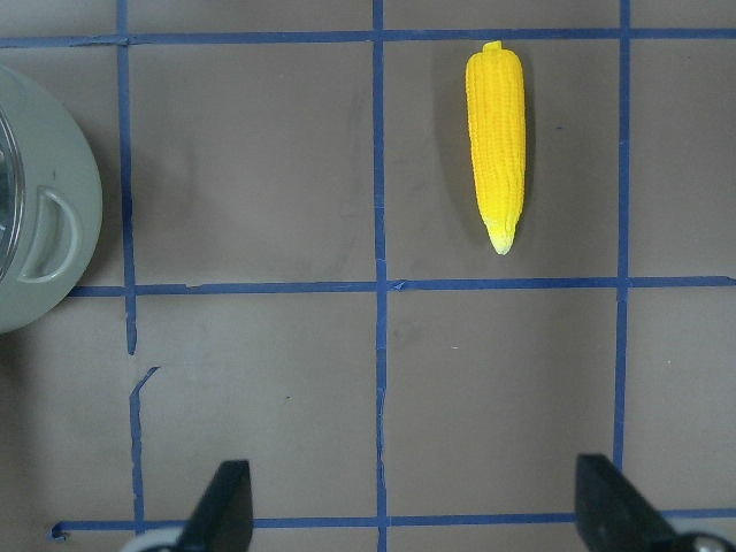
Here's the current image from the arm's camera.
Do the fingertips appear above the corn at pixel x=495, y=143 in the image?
no

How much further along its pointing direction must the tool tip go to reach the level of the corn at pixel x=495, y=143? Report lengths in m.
0.331

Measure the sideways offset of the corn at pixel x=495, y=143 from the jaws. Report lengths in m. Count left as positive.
-0.096

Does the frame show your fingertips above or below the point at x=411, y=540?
above

